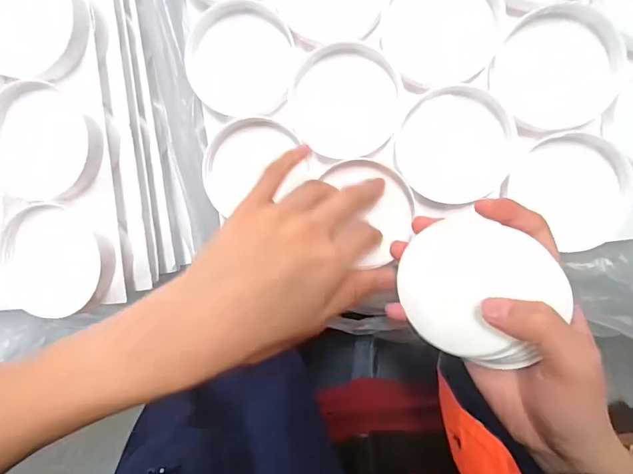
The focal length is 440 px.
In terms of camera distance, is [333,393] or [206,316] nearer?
[206,316]

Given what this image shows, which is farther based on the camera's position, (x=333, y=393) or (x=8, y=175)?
(x=333, y=393)

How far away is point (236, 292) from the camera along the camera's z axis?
226mm

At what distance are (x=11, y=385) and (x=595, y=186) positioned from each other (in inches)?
14.36

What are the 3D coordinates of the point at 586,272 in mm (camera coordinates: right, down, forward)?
(200, 26, 324)

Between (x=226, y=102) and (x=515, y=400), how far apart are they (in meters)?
0.273

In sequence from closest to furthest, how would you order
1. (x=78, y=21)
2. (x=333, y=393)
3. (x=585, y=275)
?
(x=78, y=21) < (x=585, y=275) < (x=333, y=393)

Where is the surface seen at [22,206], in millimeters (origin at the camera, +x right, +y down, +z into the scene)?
(-203, -21, 303)

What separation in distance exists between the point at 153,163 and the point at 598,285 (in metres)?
0.354

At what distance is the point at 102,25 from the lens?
0.307 metres

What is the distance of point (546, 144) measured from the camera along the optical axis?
0.296 m

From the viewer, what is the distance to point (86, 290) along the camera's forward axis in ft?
0.955

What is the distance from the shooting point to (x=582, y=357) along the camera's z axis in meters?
0.208

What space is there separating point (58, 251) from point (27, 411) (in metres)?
0.117

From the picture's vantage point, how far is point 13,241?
305 millimetres

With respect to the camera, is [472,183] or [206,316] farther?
[472,183]

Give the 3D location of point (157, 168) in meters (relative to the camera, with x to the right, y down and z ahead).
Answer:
(-0.129, -0.056, 0.356)

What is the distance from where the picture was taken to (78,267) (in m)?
0.295

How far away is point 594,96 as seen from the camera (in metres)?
0.284

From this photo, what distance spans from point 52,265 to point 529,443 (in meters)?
0.324

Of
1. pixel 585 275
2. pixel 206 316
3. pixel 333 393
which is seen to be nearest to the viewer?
pixel 206 316

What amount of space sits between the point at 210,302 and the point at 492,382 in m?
0.173

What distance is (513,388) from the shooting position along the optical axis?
10.01 inches
